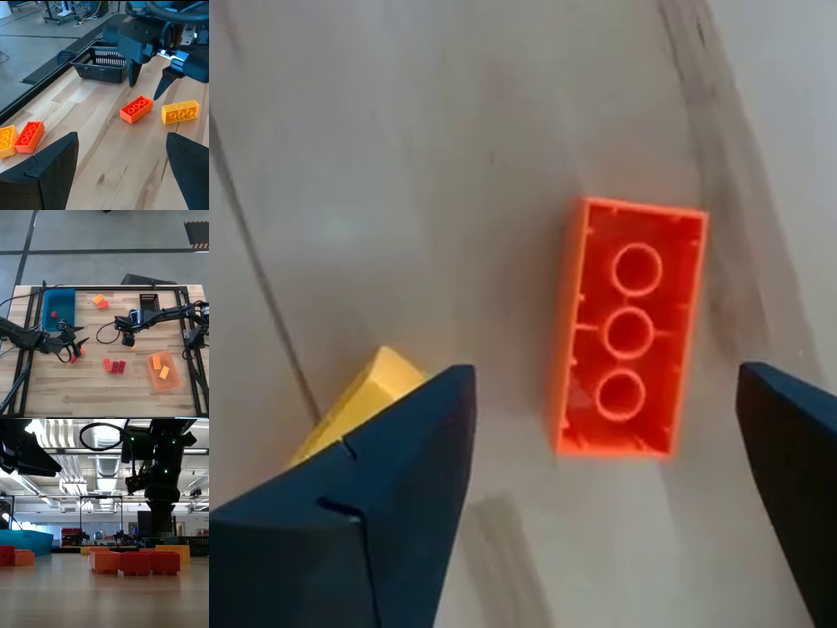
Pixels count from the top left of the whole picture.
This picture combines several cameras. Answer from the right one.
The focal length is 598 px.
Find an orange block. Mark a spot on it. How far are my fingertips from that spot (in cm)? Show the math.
Where the fingertips would meet: at (623, 397), depth ≈ 10.9 cm
Orange block: at (627, 329), depth ≈ 15.1 cm
Forward = object depth − fingertip depth = 15.1 − 10.9 = 4.2 cm
Right of the fingertips ≈ 0.5 cm
Down from the fingertips ≈ -1.0 cm
Distance = √(forward² + right² + down²) = √(4.2² + 0.5² + (-1.0)²) = 4.3 cm
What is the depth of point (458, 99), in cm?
15.4
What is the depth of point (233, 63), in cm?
14.2
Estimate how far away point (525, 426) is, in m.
0.168
